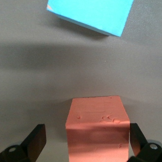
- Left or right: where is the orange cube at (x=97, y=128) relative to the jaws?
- right
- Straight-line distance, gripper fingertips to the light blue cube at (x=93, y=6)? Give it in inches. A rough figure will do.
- ~5 in
